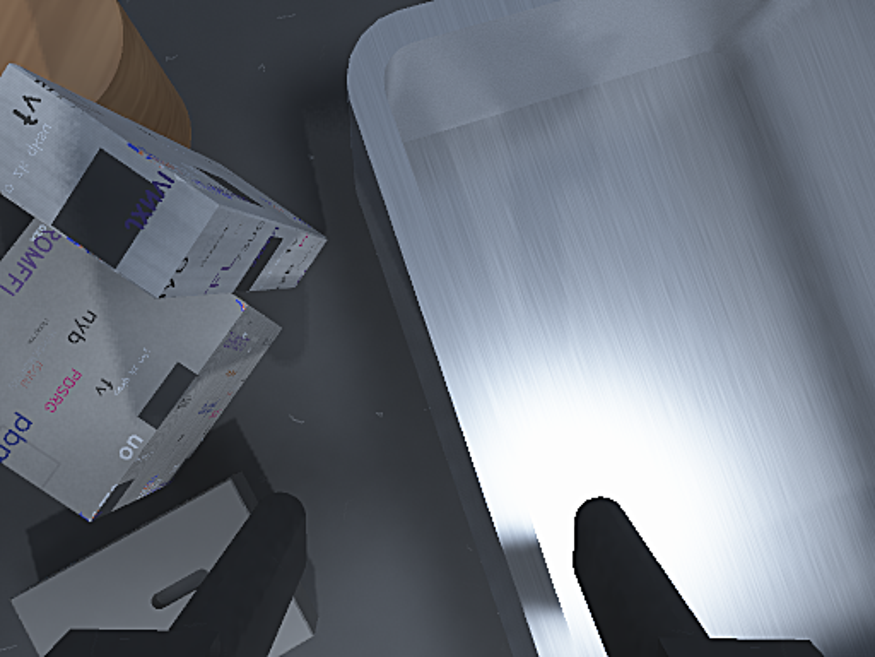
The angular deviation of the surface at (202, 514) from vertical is 90 deg.
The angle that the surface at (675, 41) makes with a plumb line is 0 deg.
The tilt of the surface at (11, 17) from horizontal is 0 deg.
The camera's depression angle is 83 deg.
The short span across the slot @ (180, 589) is 0.5 centimetres.
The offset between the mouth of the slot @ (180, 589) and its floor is 0.5 centimetres.
